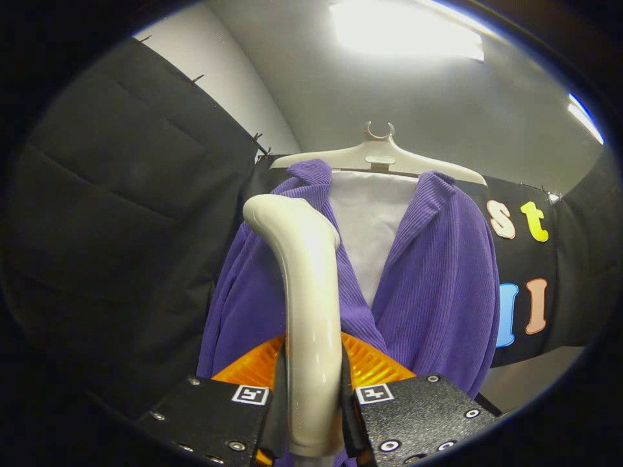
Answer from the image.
1. Estimate the camera's range to pixel <274, 97>. I need it in inches. No need to be exact.
Looks like 78 in.
2. The garment steamer @ <309, 305> is how far from the camera? I need it in inches. No need to be exact.
Maybe 5 in.
3. How far do you reckon the purple ribbed garment @ <435, 292> is from the white panel @ <370, 227>? I need it in inches. No need to be exact.
Straight line: 5 in.
4. What is the distance between pixel <268, 359> and pixel <274, 97>, measured point to point? I need it in inches. No need to be exact.
Around 107 in, point to point.
5. how far apart pixel <453, 346> and the garment steamer @ <309, 305>
I need it in inches. No need to be exact.
Straight line: 7 in.
6. what is the distance from camera to the white panel @ <370, 227> minus the distance to the purple ribbed garment @ <435, 292>
I need it in inches. No need to be exact.
Around 3 in deeper.
7. How far is pixel <269, 385> away from pixel <297, 83>? I need it in inches. No need to be exact.
Around 100 in.
8. So how far away from us is pixel <268, 359> in this picture? I need it in inches. No need to be exact.
4 in, roughly.
